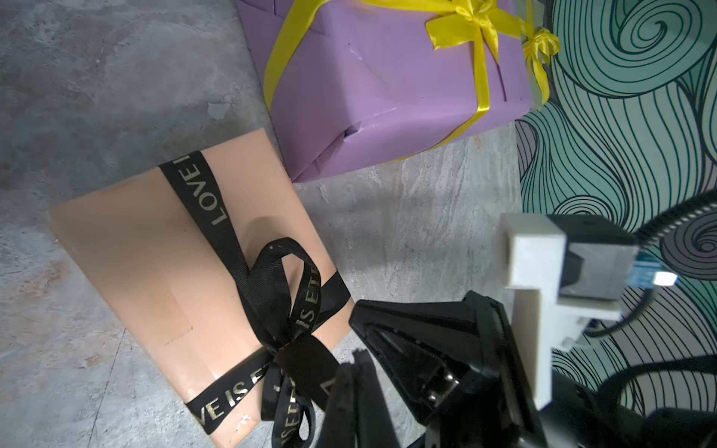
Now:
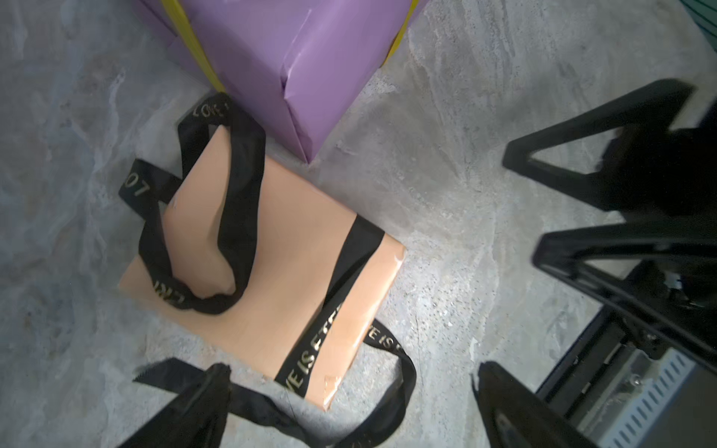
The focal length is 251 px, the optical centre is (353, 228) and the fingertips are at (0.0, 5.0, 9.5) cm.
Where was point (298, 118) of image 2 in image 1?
[332, 156]
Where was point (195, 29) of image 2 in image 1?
[307, 37]
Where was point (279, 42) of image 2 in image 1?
[366, 107]
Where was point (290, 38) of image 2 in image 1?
[375, 111]
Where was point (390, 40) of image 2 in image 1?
[403, 156]
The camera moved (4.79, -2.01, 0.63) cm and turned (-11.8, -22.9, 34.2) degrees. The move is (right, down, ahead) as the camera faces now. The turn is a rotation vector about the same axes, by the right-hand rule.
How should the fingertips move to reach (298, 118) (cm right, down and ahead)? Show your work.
Match in image 1: (332, 156)
Lens distortion: small
With the camera's turn undone = (332, 156) rotated by (11.8, 22.9, -34.2) degrees = (373, 94)
Disparity in x = 373 - 298 = 75 px
Pixels from centre = 373 - 353 = 20 px
Depth = (focal length * move right - pixels from centre * move ahead) / disparity = (251 * 4.79 - 20 * 0.63) / 75 = (1202.29 - 12.6) / 75 = 1189.69 / 75 = 15.9 cm
Right of the camera: about -3.5 cm
Down from the camera: about -6.5 cm
From the fingertips = (right, down, depth) - fingertips = (-3.5, -6.5, 15.9) - (0.0, 5.0, 9.5) = (-3.5, -11.5, 6.4) cm
Between the fingers? no
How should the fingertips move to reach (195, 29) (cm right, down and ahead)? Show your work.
Match in image 1: (307, 37)
Lens distortion: small, but non-square pixels can throw off triangulation
Estimated depth: about 13.6 cm
Right of the camera: about -8.5 cm
Down from the camera: about -10.2 cm
From the fingertips = (right, down, depth) - fingertips = (-8.5, -10.2, 13.6) - (0.0, 5.0, 9.5) = (-8.5, -15.2, 4.1) cm
Between the fingers? no
